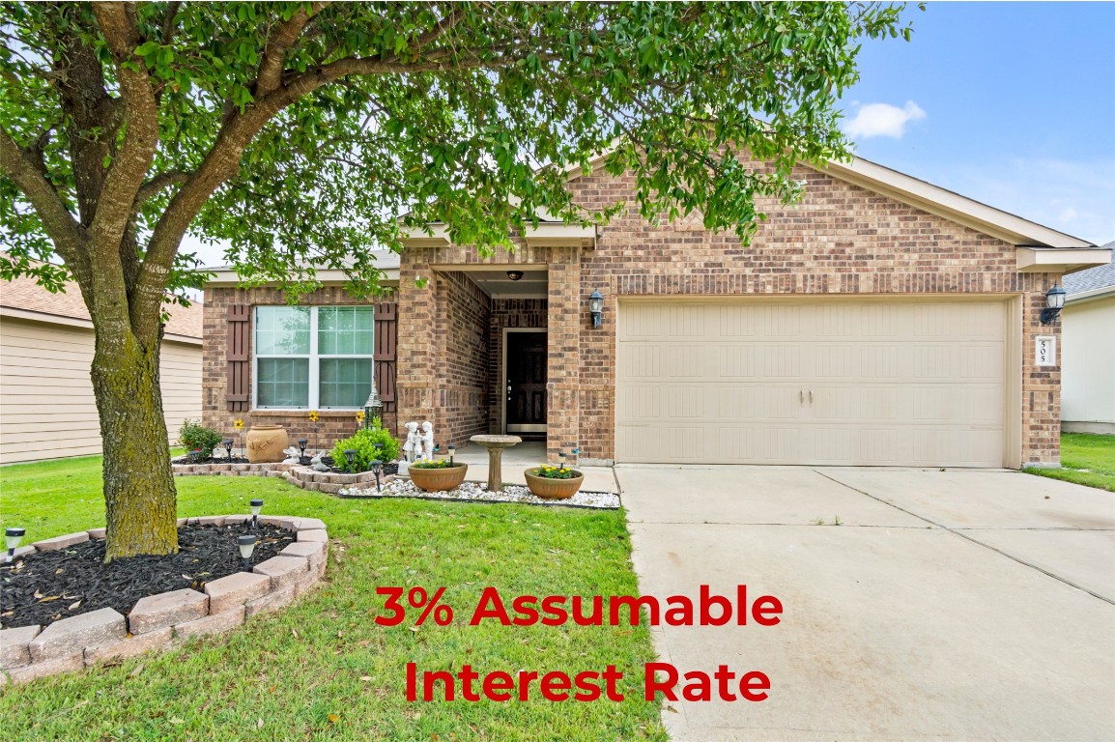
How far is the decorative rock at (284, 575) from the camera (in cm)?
251.6
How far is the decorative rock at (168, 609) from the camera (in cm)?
209.4
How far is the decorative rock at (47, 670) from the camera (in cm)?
184.4
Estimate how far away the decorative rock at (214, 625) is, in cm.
215.6
